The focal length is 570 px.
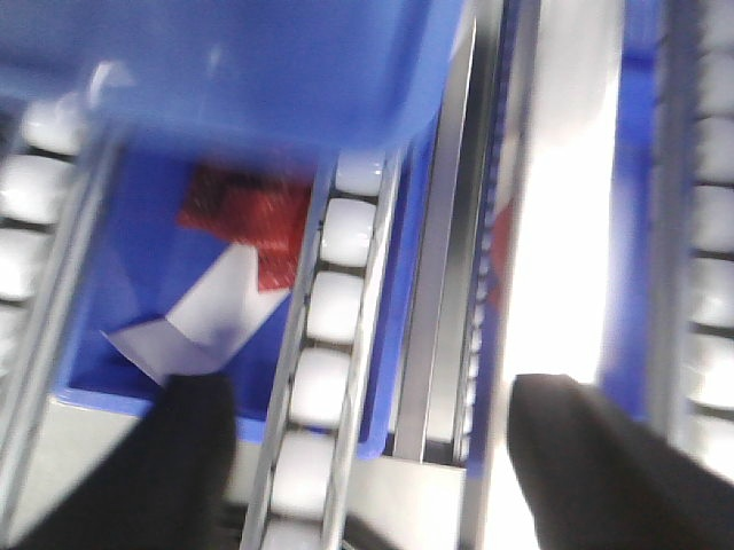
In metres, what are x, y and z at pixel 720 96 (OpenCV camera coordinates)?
(0.173, -0.078, 0.277)

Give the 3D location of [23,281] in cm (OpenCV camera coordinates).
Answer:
(-15.2, 1.1, 25.2)

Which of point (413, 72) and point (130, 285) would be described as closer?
point (413, 72)

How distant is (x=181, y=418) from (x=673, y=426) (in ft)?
0.754

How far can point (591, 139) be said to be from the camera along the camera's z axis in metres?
0.248

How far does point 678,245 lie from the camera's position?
26.5 cm

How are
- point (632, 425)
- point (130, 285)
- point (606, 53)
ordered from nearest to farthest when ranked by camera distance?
1. point (632, 425)
2. point (606, 53)
3. point (130, 285)

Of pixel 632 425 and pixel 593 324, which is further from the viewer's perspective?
pixel 593 324

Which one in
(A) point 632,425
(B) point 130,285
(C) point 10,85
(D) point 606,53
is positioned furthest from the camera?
(B) point 130,285

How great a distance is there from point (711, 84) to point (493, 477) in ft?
0.712

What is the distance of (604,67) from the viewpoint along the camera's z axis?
0.836 feet

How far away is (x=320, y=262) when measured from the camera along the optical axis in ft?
0.847

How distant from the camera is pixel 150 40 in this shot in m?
0.203

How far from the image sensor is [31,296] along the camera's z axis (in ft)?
0.839

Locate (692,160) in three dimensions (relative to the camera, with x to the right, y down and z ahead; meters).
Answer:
(0.158, -0.046, 0.275)

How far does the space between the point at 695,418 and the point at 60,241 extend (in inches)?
11.61

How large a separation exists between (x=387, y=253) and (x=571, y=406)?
169 mm

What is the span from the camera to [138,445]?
0.275 feet

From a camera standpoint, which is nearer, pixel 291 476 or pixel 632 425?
pixel 632 425

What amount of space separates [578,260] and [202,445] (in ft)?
0.626

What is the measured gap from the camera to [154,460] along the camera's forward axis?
82 millimetres

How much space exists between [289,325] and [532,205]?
0.386 feet

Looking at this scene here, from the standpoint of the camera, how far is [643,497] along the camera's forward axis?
74mm
